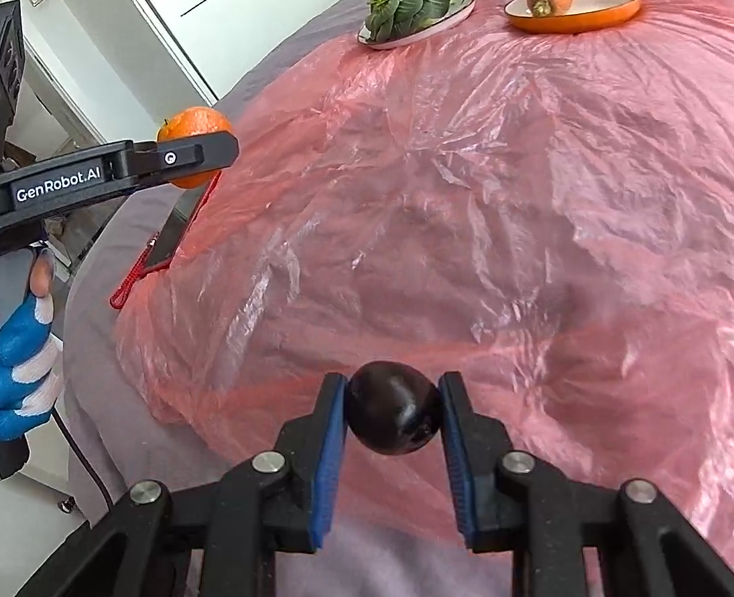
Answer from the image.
<question>Please report the distance between the lens and the dark plum near x=394, y=418. Report lengths in centimeters. Number only.</question>
<answer>10.3</answer>
<question>Compared to point x=324, y=290, how much farther from the lens is point x=390, y=14? Report lengths in centimeters. Number only.</question>
<answer>17.9</answer>
<question>Need depth of the mandarin near x=190, y=126 from the camera. Report lengths in centimeters. Number only.</question>
<answer>18.1</answer>
